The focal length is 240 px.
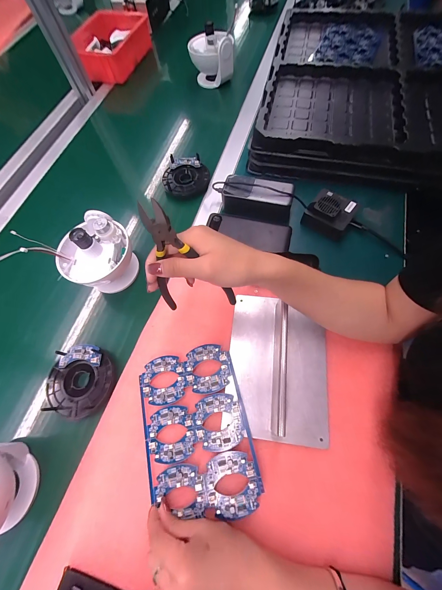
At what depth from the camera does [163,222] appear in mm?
211

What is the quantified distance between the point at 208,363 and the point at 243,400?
0.071m

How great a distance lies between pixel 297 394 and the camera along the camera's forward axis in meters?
0.326

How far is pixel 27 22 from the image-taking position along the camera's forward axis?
2.895ft

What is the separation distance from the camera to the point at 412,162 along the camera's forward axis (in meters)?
0.436

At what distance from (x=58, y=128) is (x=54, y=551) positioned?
0.953m

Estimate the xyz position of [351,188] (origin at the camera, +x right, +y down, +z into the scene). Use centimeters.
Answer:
(26.5, -21.6, 48.1)

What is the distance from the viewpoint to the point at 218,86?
65.6 cm

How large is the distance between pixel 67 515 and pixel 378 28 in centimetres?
117.6

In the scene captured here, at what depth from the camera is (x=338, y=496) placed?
286mm

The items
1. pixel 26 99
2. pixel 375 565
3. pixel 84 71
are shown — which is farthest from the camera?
pixel 26 99

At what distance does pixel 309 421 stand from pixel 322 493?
7.8cm

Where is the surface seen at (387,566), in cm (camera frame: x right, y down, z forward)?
(18.1, 29.6, 26.0)

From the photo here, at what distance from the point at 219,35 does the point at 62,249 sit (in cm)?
65.1

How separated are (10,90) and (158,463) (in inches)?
64.92

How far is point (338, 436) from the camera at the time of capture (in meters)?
0.306

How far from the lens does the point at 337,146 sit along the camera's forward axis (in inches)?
17.21

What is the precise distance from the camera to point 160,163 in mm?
1009

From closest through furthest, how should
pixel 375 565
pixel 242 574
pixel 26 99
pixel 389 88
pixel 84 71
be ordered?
pixel 242 574, pixel 375 565, pixel 389 88, pixel 84 71, pixel 26 99

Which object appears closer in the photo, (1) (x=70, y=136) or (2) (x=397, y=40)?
(2) (x=397, y=40)

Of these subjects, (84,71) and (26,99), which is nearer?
(84,71)

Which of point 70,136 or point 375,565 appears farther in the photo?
point 70,136

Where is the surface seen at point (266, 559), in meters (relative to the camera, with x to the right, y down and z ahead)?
(0.048, 0.275, 0.248)
